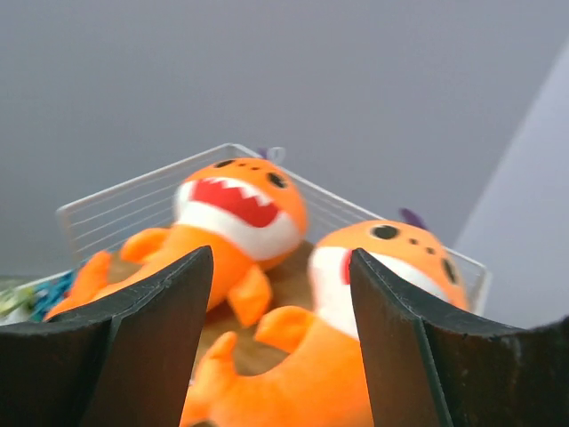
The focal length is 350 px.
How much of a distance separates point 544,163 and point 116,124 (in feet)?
2.298

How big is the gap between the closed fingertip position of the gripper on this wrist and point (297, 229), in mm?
156

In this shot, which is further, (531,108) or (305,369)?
(531,108)

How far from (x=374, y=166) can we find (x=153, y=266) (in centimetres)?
48.7

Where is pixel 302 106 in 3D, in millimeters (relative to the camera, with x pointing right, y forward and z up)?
(19, 585, 176)

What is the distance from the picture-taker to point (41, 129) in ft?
1.955

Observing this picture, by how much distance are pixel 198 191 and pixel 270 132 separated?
0.346m

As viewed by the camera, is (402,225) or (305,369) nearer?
(305,369)

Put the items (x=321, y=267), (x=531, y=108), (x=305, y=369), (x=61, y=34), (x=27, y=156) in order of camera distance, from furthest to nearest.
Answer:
(x=27, y=156)
(x=531, y=108)
(x=61, y=34)
(x=321, y=267)
(x=305, y=369)

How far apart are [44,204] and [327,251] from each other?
670 mm

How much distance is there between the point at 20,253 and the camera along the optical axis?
762 millimetres

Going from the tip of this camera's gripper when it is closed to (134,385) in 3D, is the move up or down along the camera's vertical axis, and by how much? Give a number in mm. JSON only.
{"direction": "down", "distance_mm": 21}

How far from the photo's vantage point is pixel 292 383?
0.690 ft

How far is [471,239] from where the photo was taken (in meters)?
0.704

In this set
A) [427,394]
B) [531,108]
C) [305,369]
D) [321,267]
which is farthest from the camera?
[531,108]

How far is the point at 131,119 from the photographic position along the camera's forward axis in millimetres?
593

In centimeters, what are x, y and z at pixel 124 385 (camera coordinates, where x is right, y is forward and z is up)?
(-3.5, 7.4, -3.7)

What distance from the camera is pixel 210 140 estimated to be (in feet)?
2.031

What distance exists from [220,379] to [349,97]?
0.487 metres

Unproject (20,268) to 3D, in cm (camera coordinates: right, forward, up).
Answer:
(-61.8, 78.7, -12.9)

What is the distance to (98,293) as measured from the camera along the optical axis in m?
0.257

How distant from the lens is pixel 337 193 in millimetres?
689

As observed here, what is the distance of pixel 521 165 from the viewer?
589 mm

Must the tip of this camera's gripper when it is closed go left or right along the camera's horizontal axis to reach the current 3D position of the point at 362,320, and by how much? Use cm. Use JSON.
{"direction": "right", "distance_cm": 2.9}

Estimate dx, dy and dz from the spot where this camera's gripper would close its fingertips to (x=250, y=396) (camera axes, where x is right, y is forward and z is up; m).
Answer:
(-0.020, 0.061, -0.093)

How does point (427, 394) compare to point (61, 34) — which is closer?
point (427, 394)
